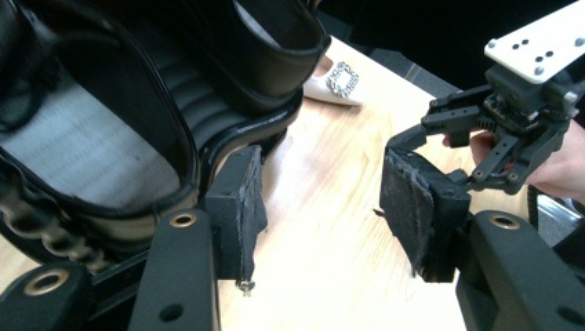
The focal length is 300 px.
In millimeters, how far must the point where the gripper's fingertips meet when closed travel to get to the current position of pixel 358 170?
312

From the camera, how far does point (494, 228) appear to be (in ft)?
0.218

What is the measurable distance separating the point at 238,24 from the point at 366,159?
0.269 meters

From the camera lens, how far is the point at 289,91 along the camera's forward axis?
0.277 metres

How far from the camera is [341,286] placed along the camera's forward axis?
330 mm

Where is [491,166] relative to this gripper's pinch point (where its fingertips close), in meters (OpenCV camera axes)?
(0.152, -0.007, 0.127)

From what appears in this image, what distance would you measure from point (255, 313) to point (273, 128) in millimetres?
185

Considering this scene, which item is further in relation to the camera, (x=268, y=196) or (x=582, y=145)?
(x=268, y=196)

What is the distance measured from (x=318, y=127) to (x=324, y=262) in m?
0.193

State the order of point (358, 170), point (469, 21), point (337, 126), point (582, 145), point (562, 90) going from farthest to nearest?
point (469, 21) → point (337, 126) → point (358, 170) → point (582, 145) → point (562, 90)

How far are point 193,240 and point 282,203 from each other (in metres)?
0.302

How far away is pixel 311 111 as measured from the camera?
0.451 metres

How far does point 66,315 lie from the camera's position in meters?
0.051

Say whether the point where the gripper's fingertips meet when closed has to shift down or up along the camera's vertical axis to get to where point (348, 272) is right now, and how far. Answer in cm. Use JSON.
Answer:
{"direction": "down", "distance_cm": 11.4}

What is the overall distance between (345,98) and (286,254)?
0.240m

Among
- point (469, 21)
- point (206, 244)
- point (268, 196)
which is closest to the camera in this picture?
point (206, 244)

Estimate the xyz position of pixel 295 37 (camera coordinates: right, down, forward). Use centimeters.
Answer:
(0.3, -12.0, 28.0)

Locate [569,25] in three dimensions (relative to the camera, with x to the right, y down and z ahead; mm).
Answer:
(192, -97, 207)

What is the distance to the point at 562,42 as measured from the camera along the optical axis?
8.08 inches

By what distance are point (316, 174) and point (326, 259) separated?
0.364 ft

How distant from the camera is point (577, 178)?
0.275 m

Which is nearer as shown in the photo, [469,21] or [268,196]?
[268,196]

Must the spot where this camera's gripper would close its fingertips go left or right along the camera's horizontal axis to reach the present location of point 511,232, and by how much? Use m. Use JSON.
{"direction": "right", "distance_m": 0.038}

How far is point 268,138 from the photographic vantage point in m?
0.393

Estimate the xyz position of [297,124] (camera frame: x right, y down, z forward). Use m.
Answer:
(0.007, -0.059, 0.432)

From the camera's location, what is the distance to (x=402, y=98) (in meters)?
0.512

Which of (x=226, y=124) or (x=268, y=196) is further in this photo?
(x=268, y=196)
